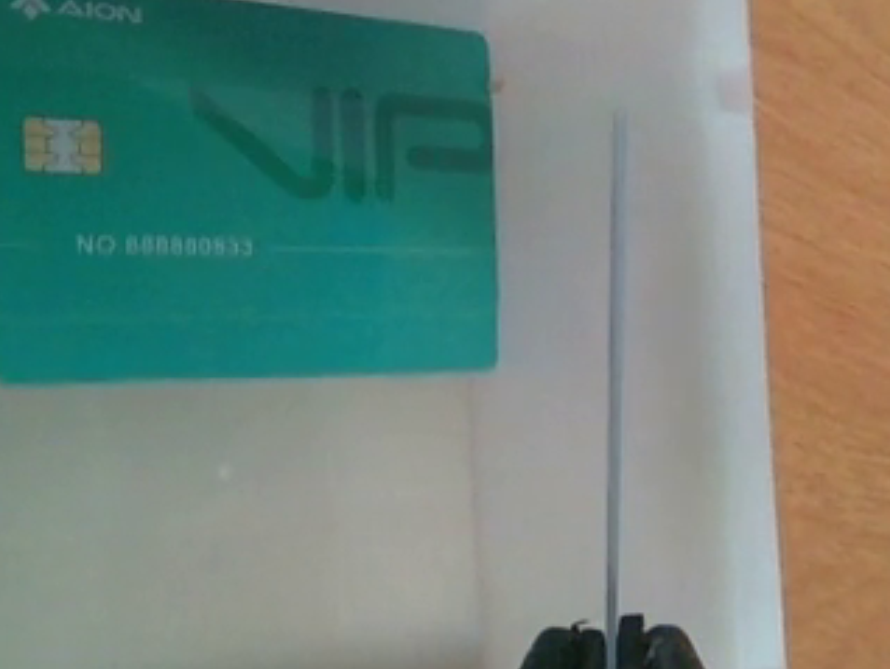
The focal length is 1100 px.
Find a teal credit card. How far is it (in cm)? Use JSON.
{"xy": [211, 186], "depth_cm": 17.9}
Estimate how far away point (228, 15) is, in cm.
18.2
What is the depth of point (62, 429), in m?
0.18
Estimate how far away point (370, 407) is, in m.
0.21
